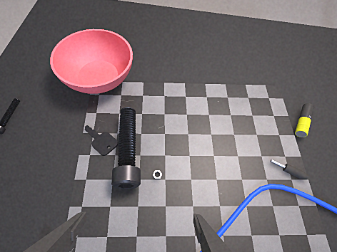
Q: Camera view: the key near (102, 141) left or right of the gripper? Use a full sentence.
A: The key near (102, 141) is positioned to the gripper's left.
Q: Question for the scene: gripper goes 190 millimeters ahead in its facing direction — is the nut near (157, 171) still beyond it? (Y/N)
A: N
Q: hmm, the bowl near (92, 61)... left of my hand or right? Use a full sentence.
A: Horizontally, the bowl near (92, 61) is offset from the gripper to the left.
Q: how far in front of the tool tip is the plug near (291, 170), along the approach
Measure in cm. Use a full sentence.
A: Measured along the approach axis, the fingertips are short of the plug near (291, 170) by 14.8 centimeters.
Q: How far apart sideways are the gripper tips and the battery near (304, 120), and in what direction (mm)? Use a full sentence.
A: The TCP must translate sideways to align with the battery near (304, 120), by 198 millimeters right.
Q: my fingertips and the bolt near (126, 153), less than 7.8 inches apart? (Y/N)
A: Y
